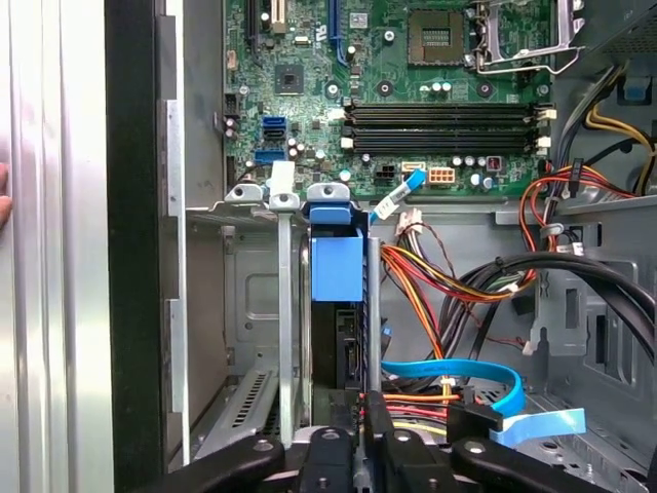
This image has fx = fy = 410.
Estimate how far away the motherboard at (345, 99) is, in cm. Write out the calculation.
True size ≈ 24.5 cm
Opposite edges: (225, 99), (549, 99)
Apparent size = 549 − 225 = 324 px
Distance from the camera = focal length × true size ÷ apparent size = 410 × 24.5 ÷ 324 = 31.0 cm
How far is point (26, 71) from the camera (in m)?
0.32
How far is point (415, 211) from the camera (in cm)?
30.7
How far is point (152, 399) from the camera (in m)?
0.15
